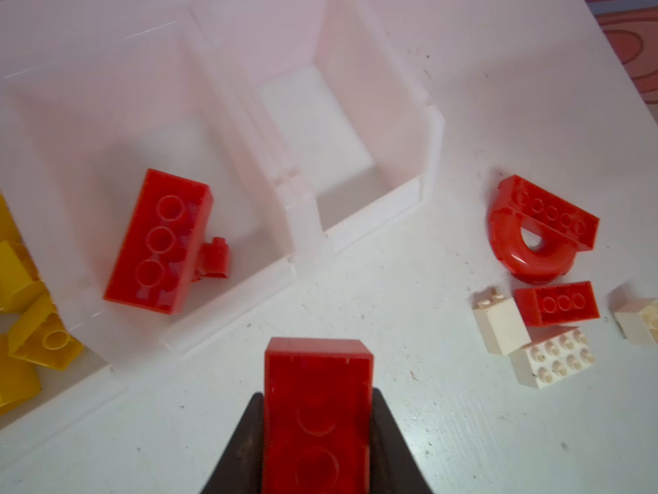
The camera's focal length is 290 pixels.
the white bins located at column 430, row 145 is the destination; in depth from the camera, the long red brick located at column 319, row 370 goes farther
Compared with the short red brick located at column 557, row 304, the long red brick located at column 319, row 370 sits to the left in the photo.
toward the short red brick located at column 557, row 304, the camera-relative depth direction for the long red brick located at column 319, row 370: farther
